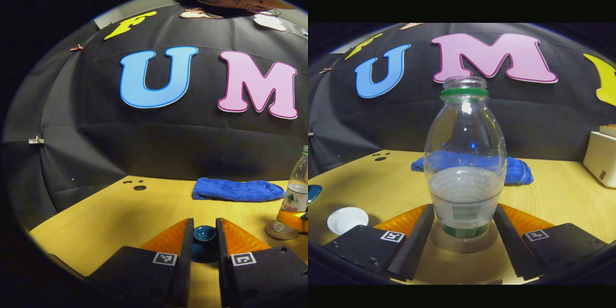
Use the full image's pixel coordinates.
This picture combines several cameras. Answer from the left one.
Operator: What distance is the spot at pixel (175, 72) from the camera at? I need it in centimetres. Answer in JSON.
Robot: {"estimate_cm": 40.9}
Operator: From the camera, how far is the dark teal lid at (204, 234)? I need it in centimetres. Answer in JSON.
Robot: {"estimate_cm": 10.8}
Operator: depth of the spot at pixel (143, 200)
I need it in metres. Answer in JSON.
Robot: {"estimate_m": 0.436}
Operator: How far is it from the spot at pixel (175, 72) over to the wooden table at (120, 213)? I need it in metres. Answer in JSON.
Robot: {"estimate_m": 0.544}
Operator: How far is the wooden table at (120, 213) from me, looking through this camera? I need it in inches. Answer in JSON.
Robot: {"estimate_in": 14.0}
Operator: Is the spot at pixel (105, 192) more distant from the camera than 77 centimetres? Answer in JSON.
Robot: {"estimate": false}
